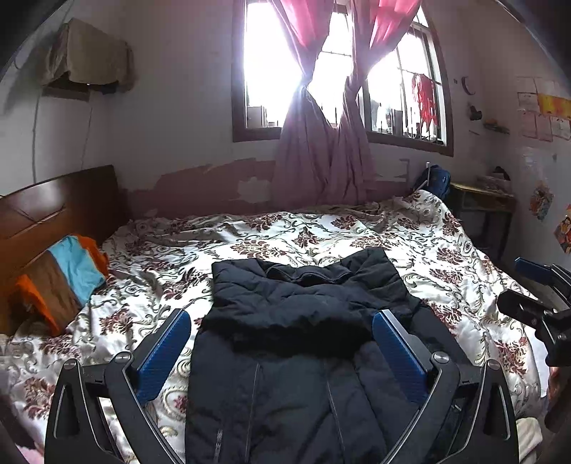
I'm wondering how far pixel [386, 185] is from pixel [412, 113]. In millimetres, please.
I get 690 mm.
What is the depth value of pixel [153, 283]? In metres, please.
I'd estimate 0.714 m.
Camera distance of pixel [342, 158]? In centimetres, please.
125.4 cm from the camera.
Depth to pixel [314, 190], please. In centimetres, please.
It's roughly 132.5 cm from the lens.
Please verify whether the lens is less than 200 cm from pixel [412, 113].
Yes
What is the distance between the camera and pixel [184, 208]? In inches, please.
That's 53.0 in.
